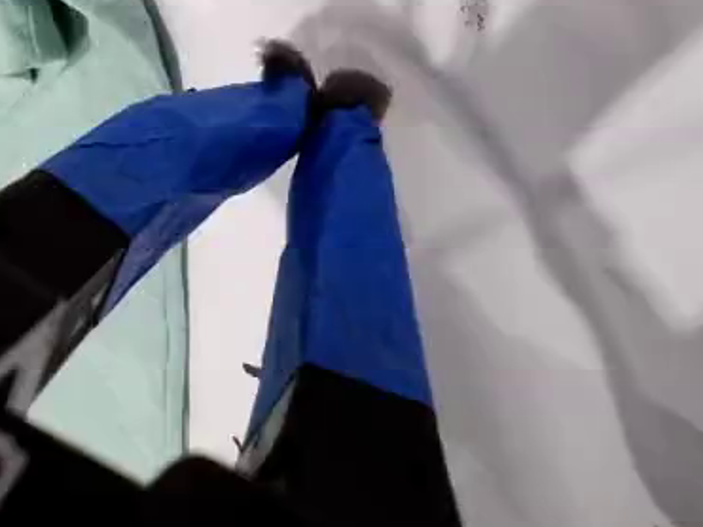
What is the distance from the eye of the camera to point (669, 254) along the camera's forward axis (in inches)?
6.04

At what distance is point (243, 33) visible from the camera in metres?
0.196

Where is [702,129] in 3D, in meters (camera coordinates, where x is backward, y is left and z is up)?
(-0.141, -0.052, 0.020)

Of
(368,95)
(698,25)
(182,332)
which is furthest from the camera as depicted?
(182,332)

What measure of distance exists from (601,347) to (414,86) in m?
0.058

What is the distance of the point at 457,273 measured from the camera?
0.184 m

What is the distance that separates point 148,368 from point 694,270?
0.171m

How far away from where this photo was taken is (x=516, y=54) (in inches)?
6.11

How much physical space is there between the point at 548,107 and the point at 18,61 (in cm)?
14.7

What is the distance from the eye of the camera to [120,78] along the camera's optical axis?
0.227 metres

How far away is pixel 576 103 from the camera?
0.152 meters

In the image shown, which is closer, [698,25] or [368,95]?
[698,25]

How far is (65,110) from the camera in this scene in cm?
24.8

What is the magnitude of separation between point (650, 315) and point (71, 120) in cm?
16.1

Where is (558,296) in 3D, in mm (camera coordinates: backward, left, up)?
(-171, -37, -6)

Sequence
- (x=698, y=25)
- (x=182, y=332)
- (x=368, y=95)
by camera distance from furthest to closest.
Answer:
1. (x=182, y=332)
2. (x=368, y=95)
3. (x=698, y=25)

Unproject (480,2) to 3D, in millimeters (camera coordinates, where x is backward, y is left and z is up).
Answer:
(-155, -22, 44)

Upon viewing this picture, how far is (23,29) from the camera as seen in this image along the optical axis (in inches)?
9.08

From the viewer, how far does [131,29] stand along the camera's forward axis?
8.49 inches

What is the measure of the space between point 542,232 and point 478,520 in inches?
2.84

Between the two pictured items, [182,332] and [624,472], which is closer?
[624,472]

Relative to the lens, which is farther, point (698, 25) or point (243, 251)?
point (243, 251)
